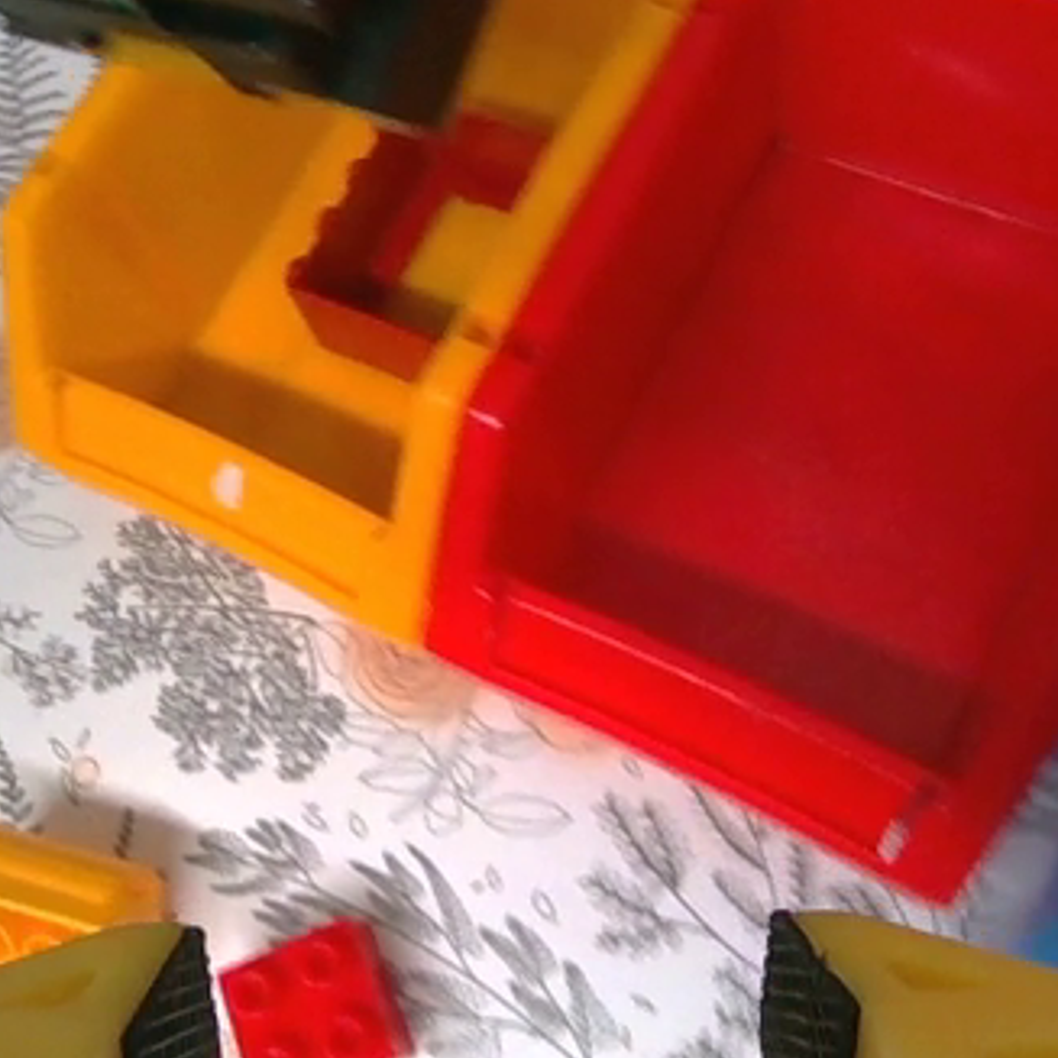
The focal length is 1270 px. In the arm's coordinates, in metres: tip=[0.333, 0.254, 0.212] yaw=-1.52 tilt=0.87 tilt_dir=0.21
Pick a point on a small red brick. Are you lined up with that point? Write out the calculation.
Small red brick: pixel (308, 1014)
Spot straight below the gripper: (650, 1022)
Gap right in the picture ≈ -0.070 m
Gap up in the picture ≈ 0.003 m
Picture right, in the arm's axes = (cos(yaw), sin(yaw)) = (cos(-1.52), sin(-1.52)) = (0.051, -0.999)
Picture up, in the arm's axes = (-sin(yaw), cos(yaw)) = (0.999, 0.051)
Move = gap right × picture right + gap up × picture up = -0.070 × (0.051, -0.999) + 0.003 × (0.999, 0.051) = (-0.001, 0.070) m
New position = tip + move = (0.333, 0.254) + (-0.001, 0.070) = (0.332, 0.324) m
Distance to move = √((-0.001)² + 0.070²) = 0.070 m
Lined up (within 0.02 m)? 0.070 ≥ 0.02, so no
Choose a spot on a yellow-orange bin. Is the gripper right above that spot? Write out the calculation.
Yellow-orange bin: pixel (153, 289)
Spot straight below the gripper: (650, 1022)
Gap right in the picture ≈ -0.113 m
Gap up in the picture ≈ 0.177 m
Picture right, in the arm's axes = (cos(yaw), sin(yaw)) = (cos(-1.52), sin(-1.52)) = (0.051, -0.999)
Picture up, in the arm's axes = (-sin(yaw), cos(yaw)) = (0.999, 0.051)
Move = gap right × picture right + gap up × picture up = -0.113 × (0.051, -0.999) + 0.177 × (0.999, 0.051) = (0.171, 0.122) m
New position = tip + move = (0.333, 0.254) + (0.171, 0.122) = (0.504, 0.376) m
Distance to move = √(0.171² + 0.122²) = 0.210 m
Lined up (within 0.02 m)? 0.210 ≥ 0.02, so no
